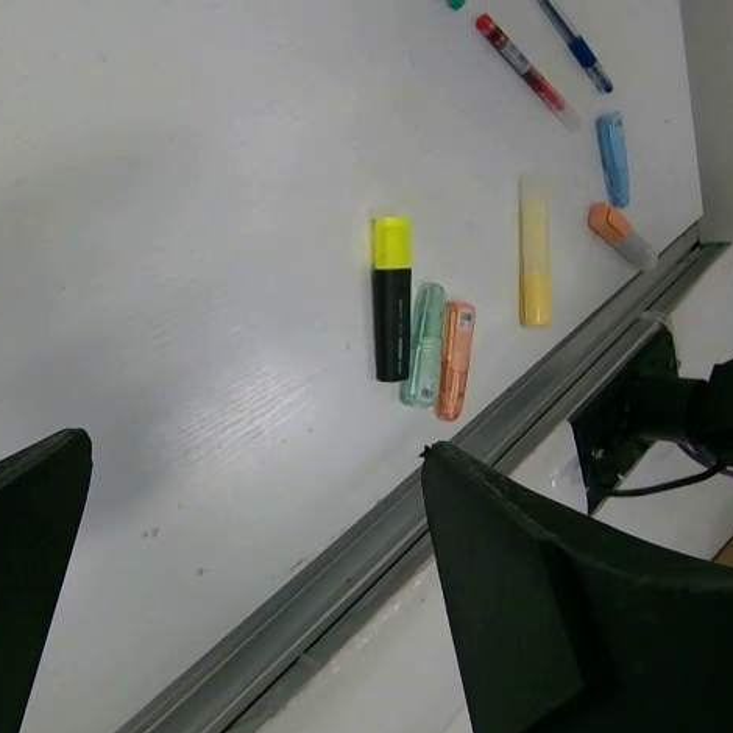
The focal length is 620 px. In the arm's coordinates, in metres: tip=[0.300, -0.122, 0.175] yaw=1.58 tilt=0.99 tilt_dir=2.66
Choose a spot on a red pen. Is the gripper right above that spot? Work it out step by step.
Red pen: at (520, 63)
Spot straight below the gripper: (58, 399)
Gap right in the picture ≈ 0.336 m
Gap up in the picture ≈ 0.239 m
Picture right, in the arm's axes = (cos(yaw), sin(yaw)) = (cos(1.58), sin(1.58)) = (-0.009, 1.000)
Picture up, in the arm's axes = (-sin(yaw), cos(yaw)) = (-1.000, -0.009)
Move = gap right × picture right + gap up × picture up = 0.336 × (-0.009, 1.000) + 0.239 × (-1.000, -0.009) = (-0.242, 0.334) m
New position = tip + move = (0.300, -0.122) + (-0.242, 0.334) = (0.058, 0.212) m
Length of the move = √((-0.242)² + 0.334²) = 0.412 m
Lined up (within 0.02 m)? 0.412 ≥ 0.02, so no
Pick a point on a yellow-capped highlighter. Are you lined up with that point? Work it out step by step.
Yellow-capped highlighter: at (392, 297)
Spot straight below the gripper: (58, 399)
Gap right in the picture ≈ 0.204 m
Gap up in the picture ≈ 0.056 m
Picture right, in the arm's axes = (cos(yaw), sin(yaw)) = (cos(1.58), sin(1.58)) = (-0.009, 1.000)
Picture up, in the arm's axes = (-sin(yaw), cos(yaw)) = (-1.000, -0.009)
Move = gap right × picture right + gap up × picture up = 0.204 × (-0.009, 1.000) + 0.056 × (-1.000, -0.009) = (-0.058, 0.203) m
New position = tip + move = (0.300, -0.122) + (-0.058, 0.203) = (0.242, 0.081) m
Length of the move = √((-0.058)² + 0.203²) = 0.211 m
Lined up (within 0.02 m)? 0.211 ≥ 0.02, so no
